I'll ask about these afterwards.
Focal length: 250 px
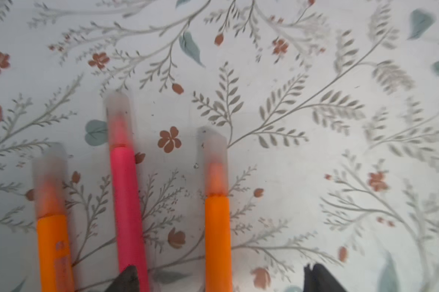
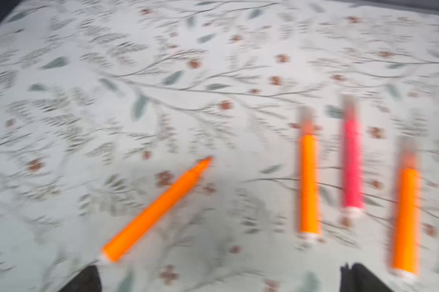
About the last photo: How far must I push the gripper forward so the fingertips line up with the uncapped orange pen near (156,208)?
4.2 inches
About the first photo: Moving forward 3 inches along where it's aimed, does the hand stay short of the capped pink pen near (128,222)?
no
